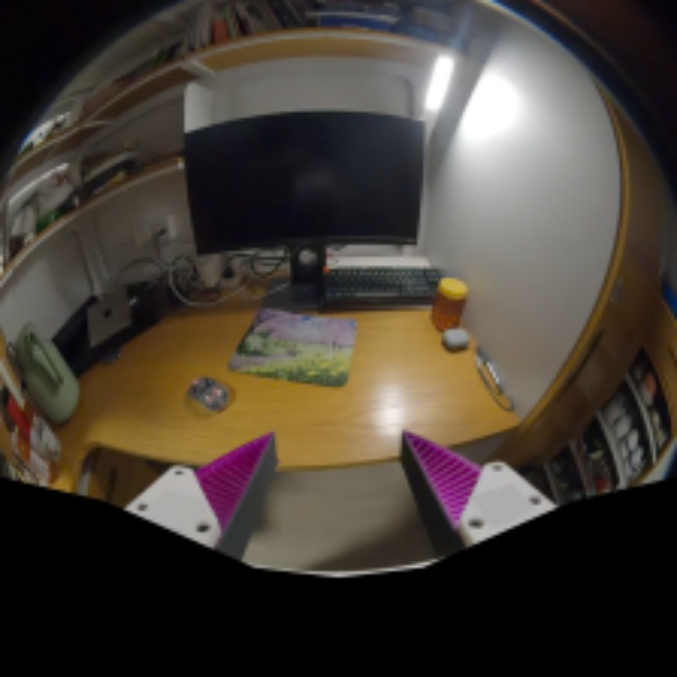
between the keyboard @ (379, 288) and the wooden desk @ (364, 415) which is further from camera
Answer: The keyboard.
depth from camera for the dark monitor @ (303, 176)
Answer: 49.7 cm.
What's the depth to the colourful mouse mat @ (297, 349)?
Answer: 59.3 cm.
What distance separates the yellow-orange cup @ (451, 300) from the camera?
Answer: 60.1 cm.
